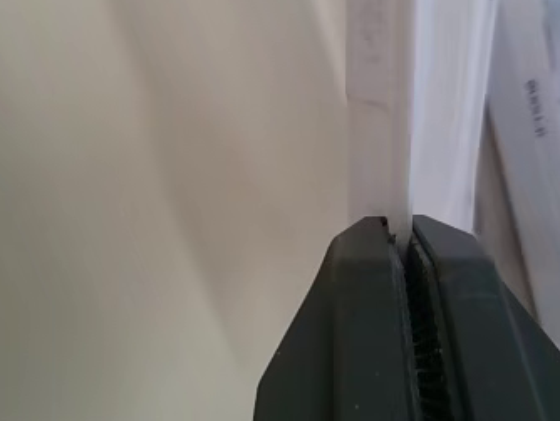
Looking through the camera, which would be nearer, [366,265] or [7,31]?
[366,265]

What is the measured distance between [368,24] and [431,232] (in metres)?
0.029

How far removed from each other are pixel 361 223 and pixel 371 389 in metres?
0.030

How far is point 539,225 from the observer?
32.9cm

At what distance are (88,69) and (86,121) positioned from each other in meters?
0.013

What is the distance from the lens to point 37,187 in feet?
0.456

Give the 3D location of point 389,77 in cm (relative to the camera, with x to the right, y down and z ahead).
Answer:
(1.4, -1.7, 8.5)

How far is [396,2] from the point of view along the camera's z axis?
0.269 feet

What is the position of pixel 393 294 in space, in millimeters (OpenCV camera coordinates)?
(12, 9, 72)

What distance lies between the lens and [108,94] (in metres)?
0.157

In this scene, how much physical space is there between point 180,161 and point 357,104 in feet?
0.288

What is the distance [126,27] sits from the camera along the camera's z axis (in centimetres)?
16.5

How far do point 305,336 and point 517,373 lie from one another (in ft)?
0.073

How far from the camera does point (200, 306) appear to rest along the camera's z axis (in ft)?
0.548

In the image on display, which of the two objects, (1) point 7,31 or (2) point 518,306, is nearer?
(2) point 518,306

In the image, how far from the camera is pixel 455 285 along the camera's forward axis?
2.82 inches

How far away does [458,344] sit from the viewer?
0.065 m

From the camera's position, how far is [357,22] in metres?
0.088

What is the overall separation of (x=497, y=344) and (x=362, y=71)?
41mm

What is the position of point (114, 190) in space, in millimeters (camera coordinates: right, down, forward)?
(-37, -5, 154)
